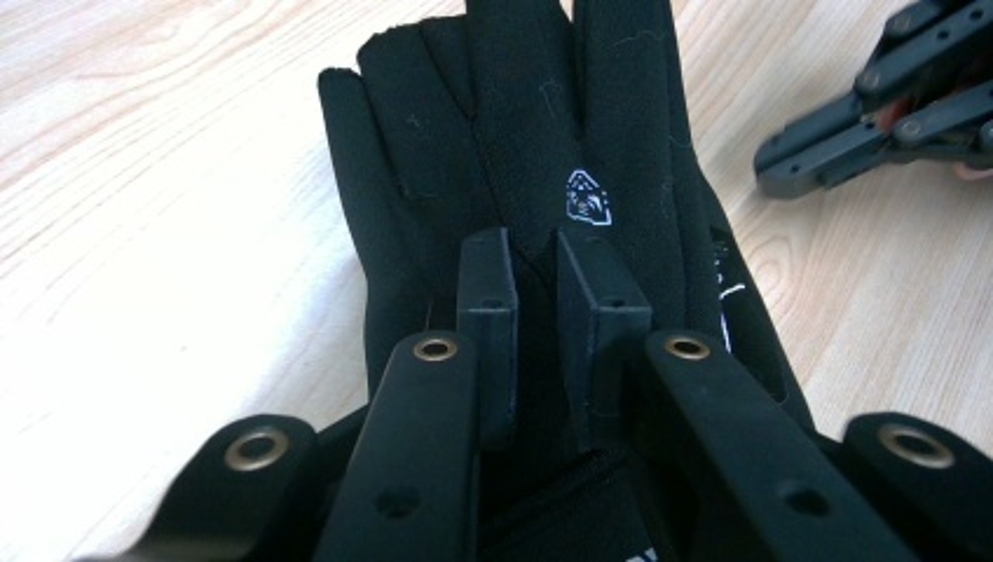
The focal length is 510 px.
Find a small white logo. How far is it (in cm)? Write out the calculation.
Position in the image: (589, 204)
Opposite edges: (589, 176), (589, 221)
Size in the image = 221 - 176 = 45 px
Physical size ≈ 1.0 cm
Distance = focal length * physical size / size in the image = 510 * 1.0 / 45 = 11.3 cm
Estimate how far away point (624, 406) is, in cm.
8.4
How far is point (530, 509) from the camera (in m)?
0.095
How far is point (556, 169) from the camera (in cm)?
11.0
